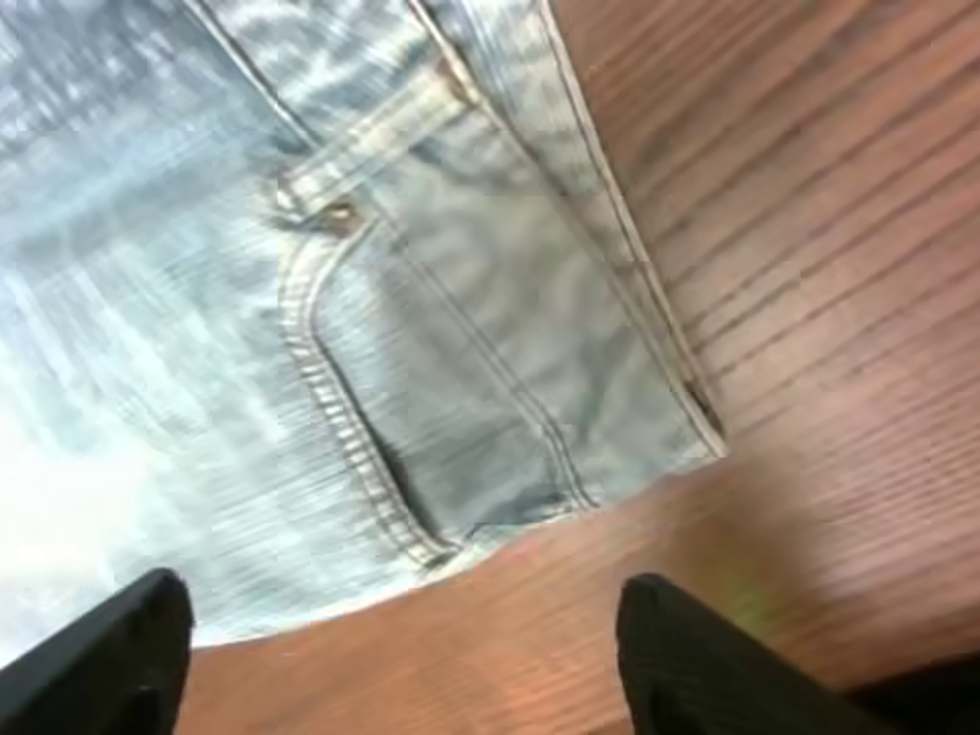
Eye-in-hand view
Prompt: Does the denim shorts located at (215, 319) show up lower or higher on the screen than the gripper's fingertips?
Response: higher

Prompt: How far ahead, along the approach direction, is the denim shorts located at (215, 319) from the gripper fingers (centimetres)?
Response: roughly 10 cm

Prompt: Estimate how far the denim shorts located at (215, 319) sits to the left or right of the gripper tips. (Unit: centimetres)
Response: left by 5 cm

